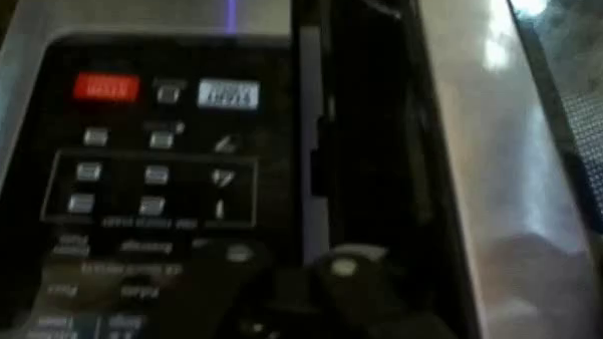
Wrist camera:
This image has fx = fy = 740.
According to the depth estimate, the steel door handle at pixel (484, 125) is 13.6 centimetres from the camera.
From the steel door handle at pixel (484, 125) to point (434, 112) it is 1.0 centimetres.
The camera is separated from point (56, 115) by 24.2 centimetres.
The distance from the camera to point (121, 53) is 26.3 centimetres.
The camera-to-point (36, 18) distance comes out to 27.1 centimetres.
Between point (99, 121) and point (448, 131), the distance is 14.2 centimetres.
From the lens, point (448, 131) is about 13.4 centimetres away.
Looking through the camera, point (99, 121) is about 24.1 centimetres away.
